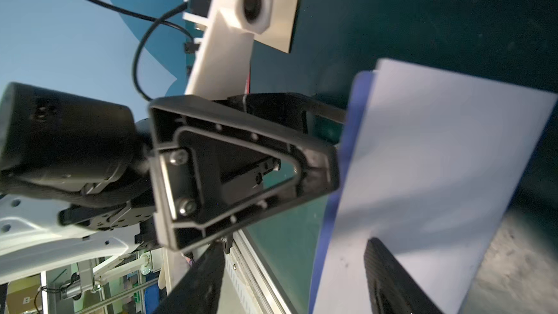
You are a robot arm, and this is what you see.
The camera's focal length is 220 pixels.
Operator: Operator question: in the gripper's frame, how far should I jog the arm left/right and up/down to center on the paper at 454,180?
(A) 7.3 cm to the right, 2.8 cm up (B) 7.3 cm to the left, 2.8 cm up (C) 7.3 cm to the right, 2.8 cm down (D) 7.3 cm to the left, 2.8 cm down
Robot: A
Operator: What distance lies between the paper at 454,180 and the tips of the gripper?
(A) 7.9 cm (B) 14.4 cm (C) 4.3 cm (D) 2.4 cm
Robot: A
